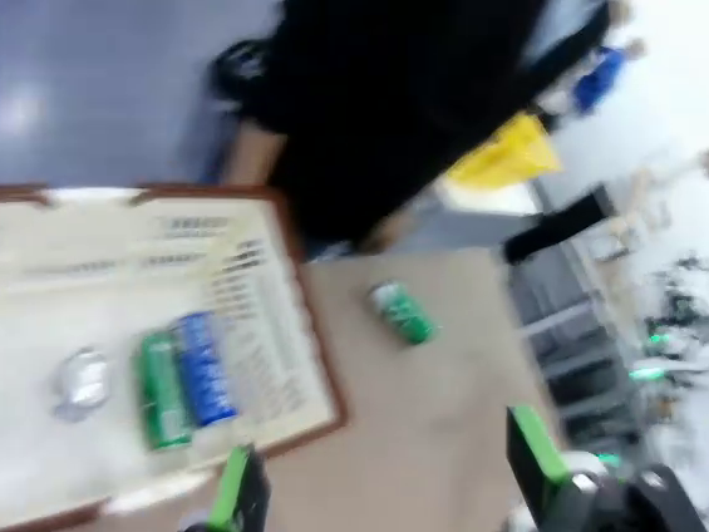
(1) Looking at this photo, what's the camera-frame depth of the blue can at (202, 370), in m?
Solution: approx. 0.489 m
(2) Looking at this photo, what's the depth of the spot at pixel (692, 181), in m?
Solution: approx. 2.727 m
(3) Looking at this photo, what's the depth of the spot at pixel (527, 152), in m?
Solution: approx. 1.280 m
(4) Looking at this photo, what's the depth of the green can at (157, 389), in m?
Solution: approx. 0.446 m
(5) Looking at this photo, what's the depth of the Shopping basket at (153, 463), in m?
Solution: approx. 0.442 m
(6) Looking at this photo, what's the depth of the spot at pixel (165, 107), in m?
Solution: approx. 1.629 m
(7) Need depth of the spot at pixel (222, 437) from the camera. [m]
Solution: approx. 0.510 m
